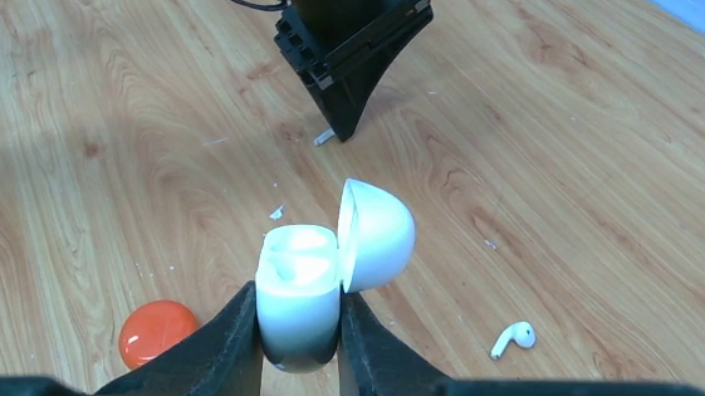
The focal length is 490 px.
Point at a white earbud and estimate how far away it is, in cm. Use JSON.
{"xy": [520, 332], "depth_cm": 31.2}
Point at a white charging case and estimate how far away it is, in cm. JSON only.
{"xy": [306, 267], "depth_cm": 11.8}
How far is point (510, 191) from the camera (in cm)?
38.5
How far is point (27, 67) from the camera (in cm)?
47.2
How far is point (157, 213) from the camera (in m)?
0.38
